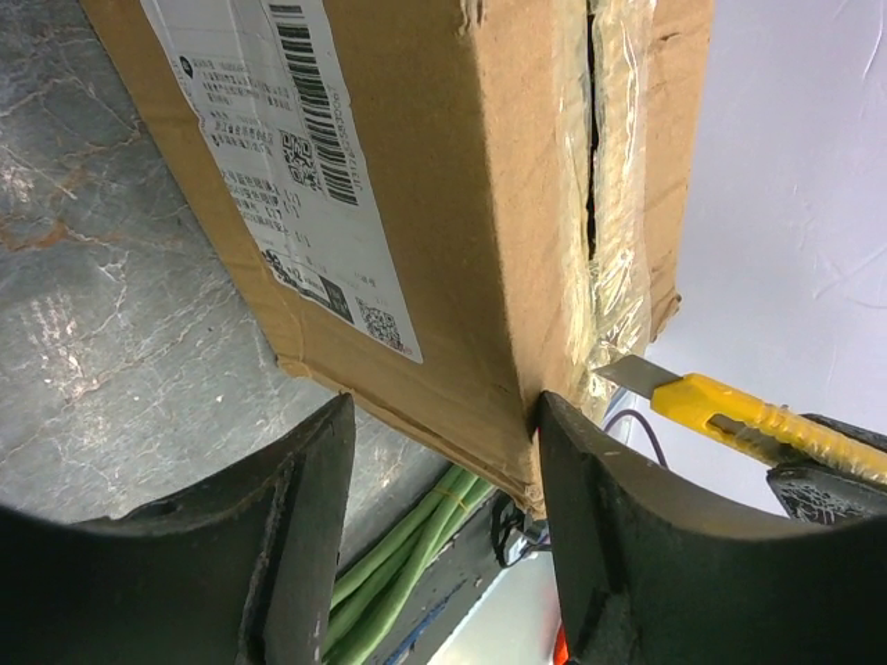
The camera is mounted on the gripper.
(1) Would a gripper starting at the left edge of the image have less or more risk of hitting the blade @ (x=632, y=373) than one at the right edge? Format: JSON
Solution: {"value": "less"}
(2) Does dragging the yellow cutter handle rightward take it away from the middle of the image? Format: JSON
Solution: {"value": "yes"}
